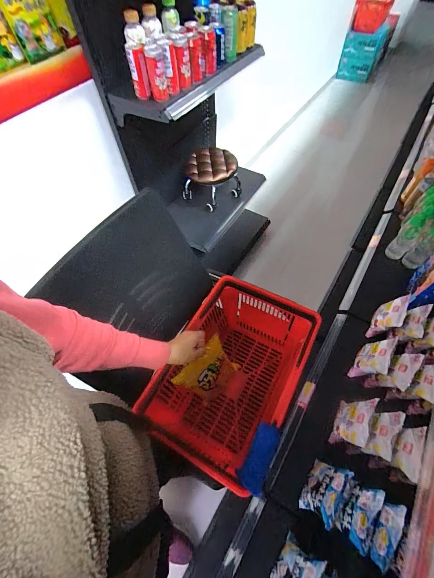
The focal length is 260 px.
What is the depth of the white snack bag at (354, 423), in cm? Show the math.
Opposite edges: (375, 398), (361, 448)
Physical size ≈ 15.6 cm
Apparent size = √((375 − 361)² + (448 − 398)²) = 52 px
Depth = focal length × physical size / apparent size = 260 × 15.6 / 52 = 78.0 cm
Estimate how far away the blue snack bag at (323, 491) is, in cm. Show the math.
Opposite edges: (345, 469), (326, 529)
Physical size ≈ 16.6 cm
Apparent size = √((345 − 326)² + (529 − 469)²) = 63 px
Depth = focal length × physical size / apparent size = 260 × 16.6 / 63 = 68.5 cm
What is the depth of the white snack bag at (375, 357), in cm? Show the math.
Opposite edges: (347, 376), (396, 339)
Physical size ≈ 20.5 cm
Apparent size = √((396 − 347)² + (376 − 339)²) = 61 px
Depth = focal length × physical size / apparent size = 260 × 20.5 / 61 = 87.4 cm
